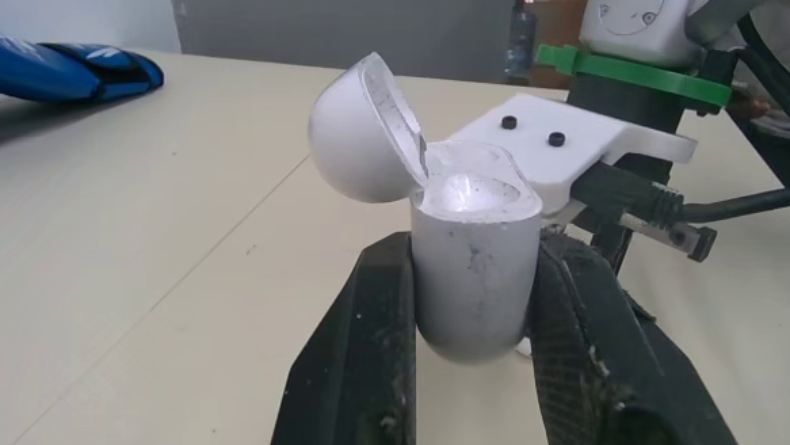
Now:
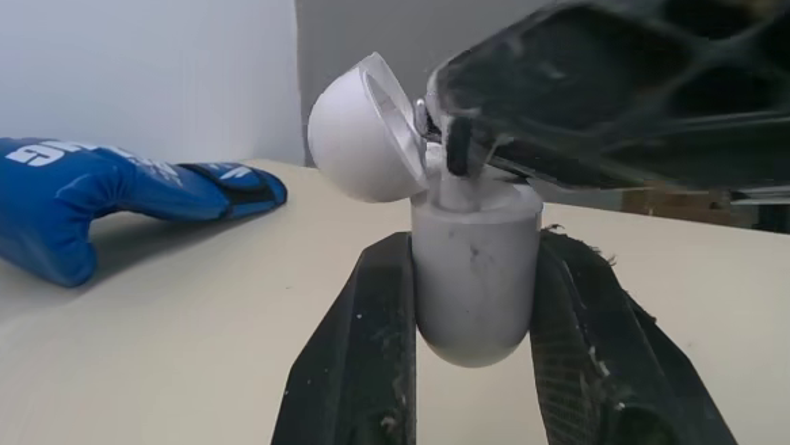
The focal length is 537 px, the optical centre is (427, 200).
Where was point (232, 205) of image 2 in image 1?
[103, 84]
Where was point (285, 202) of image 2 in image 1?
[162, 85]
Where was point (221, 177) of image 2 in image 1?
[88, 56]
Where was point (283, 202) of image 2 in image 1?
[160, 85]
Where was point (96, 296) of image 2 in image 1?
out of view
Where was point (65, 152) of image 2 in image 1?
out of view
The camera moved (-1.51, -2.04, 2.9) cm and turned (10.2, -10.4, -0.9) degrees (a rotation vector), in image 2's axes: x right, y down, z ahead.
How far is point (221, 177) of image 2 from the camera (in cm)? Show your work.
Match in image 1: (88, 56)
Lens distortion: small
Corrected for the turn = (88, 56) rotated by (-10.2, 10.4, 0.9) degrees = (220, 159)
Parallax in y = 159 - 177 = -18 px
Pixels from centre = 159 - 200 = -41 px
Depth = (focal length × move down - pixels from centre × move ahead) / parallax = (537 × (-2.04) - (-41) × 2.9) / (-18) = (-1095.48 - (-118.9)) / (-18) = -976.58 / (-18) = 54.3 cm
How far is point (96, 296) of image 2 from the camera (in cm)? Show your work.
Match in image 1: out of view, so can't triangulate
Depth ≈ 35.5 cm
